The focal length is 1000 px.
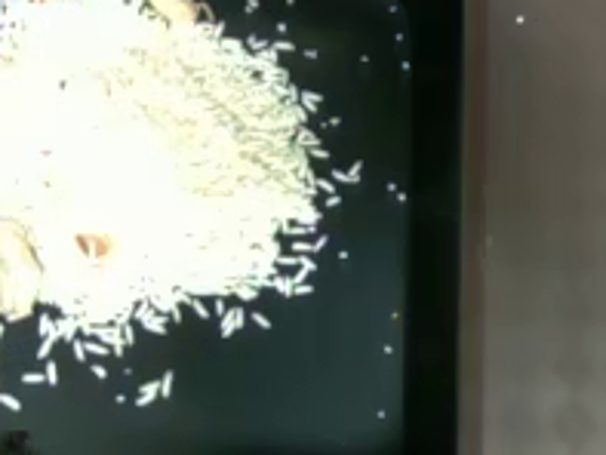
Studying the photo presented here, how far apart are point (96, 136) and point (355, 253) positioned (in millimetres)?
86

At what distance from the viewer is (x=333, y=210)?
0.318 meters

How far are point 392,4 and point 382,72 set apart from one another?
0.025 m

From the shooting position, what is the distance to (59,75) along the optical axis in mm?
321

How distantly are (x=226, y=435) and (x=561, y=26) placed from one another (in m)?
0.173

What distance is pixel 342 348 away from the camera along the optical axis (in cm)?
30.9

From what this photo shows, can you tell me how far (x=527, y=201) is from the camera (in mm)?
321

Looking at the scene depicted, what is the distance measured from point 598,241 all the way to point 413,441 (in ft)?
0.286

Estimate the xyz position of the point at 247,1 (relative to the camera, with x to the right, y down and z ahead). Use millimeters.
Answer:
(-18, -75, 332)

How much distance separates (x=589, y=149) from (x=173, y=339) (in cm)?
14.6

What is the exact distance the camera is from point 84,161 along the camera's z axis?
0.313 meters

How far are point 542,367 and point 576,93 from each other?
0.093 m

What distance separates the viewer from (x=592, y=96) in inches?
12.98

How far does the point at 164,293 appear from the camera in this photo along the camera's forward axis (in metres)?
0.309

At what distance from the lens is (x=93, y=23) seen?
326 millimetres

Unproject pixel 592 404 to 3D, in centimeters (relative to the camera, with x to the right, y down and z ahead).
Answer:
(9.0, 5.5, 30.8)

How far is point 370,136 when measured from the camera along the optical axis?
324 millimetres

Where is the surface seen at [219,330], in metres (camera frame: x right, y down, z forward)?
(-0.023, 0.030, 0.309)
